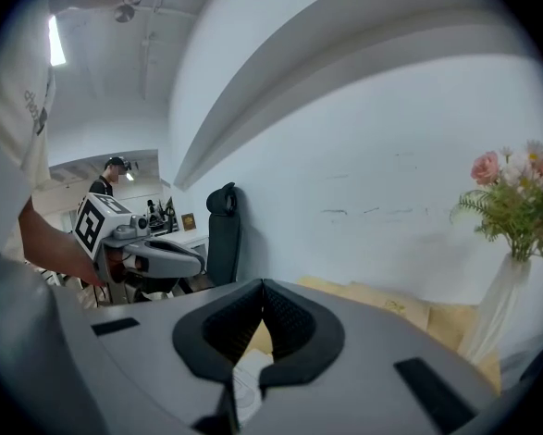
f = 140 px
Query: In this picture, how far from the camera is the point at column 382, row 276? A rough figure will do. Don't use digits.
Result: Thirty-two centimetres
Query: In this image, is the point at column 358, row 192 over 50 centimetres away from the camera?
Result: No
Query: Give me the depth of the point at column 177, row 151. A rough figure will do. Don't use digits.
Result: One hundred twenty-one centimetres
